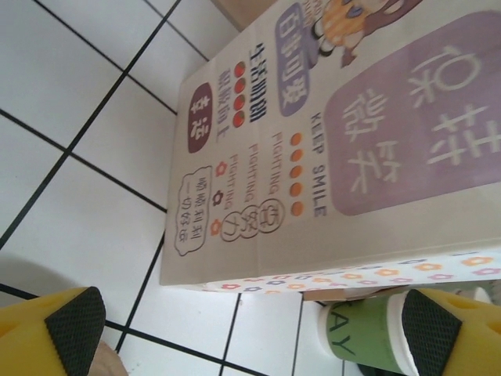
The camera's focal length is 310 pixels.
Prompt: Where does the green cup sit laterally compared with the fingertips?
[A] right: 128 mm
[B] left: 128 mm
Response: A

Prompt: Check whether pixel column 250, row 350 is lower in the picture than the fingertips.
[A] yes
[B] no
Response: A

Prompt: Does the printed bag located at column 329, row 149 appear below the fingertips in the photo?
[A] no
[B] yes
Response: A

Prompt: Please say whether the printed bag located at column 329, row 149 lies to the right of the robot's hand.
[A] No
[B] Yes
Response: B

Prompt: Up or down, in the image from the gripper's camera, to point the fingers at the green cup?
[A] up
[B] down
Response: B

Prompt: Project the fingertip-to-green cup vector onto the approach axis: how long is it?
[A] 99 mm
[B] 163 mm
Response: B

